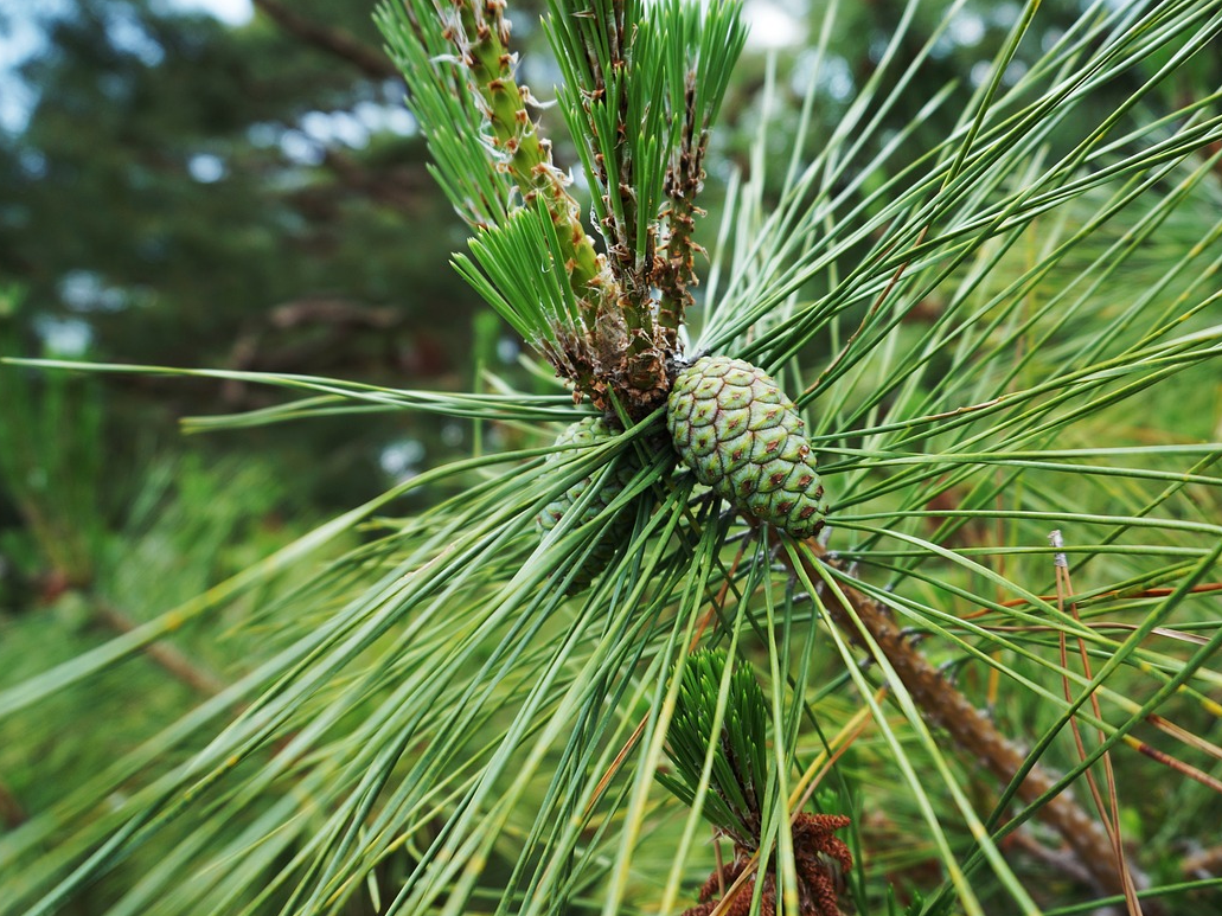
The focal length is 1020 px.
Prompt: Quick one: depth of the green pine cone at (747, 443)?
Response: 23.3 cm

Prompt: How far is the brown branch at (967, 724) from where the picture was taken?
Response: 29.0 cm

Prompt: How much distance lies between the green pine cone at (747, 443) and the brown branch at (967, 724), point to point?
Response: 11.7 cm

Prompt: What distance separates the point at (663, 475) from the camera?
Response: 25.9 cm

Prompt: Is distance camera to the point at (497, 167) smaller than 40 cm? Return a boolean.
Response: true

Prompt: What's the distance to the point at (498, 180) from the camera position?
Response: 24.4 cm

